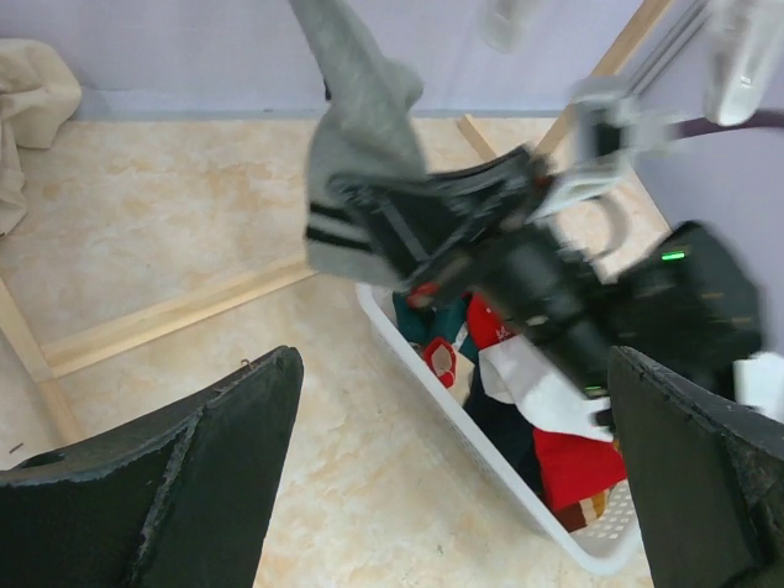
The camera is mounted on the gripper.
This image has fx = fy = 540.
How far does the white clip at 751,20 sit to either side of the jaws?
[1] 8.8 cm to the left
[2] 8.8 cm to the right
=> 2
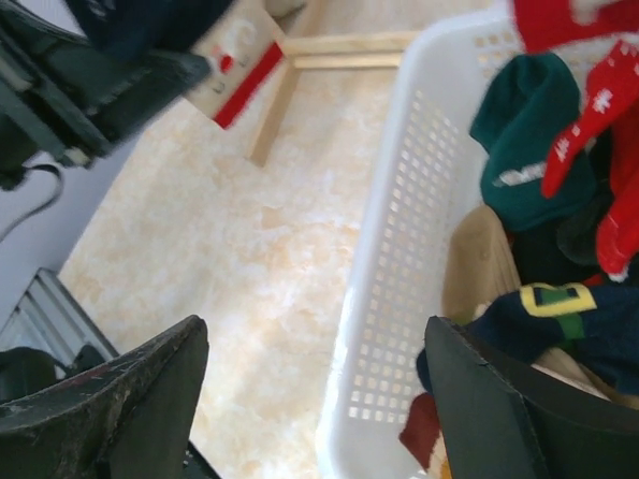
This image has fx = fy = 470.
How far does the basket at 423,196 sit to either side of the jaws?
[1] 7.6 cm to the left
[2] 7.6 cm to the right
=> 2
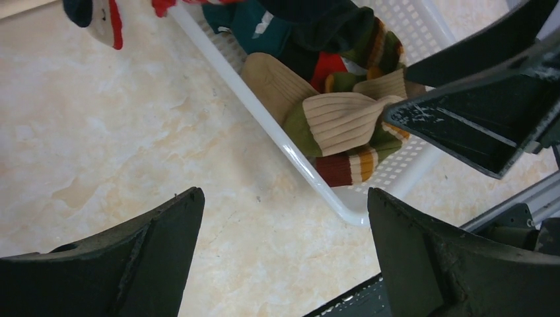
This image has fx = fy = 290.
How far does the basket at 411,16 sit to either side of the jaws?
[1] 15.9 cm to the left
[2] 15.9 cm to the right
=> 2
